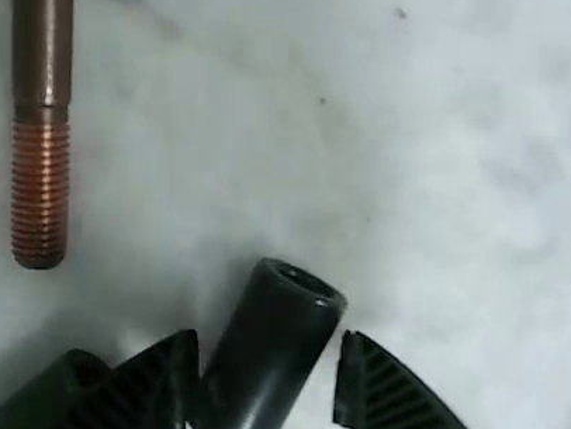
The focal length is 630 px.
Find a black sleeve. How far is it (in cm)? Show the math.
Position in the image: (266, 359)
Opposite edges: (220, 340), (305, 381)
Size in the image = √((305 − 220)² + (381 − 340)²) = 94 px
Actual size ≈ 1.7 cm
Depth = focal length × actual size ÷ size in the image = 630 × 1.7 ÷ 94 = 11.4 cm
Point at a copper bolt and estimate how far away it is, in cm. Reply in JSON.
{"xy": [40, 93], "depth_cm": 10.0}
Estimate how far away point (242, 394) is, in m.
0.11
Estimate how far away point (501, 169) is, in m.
0.11
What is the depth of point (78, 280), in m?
0.11
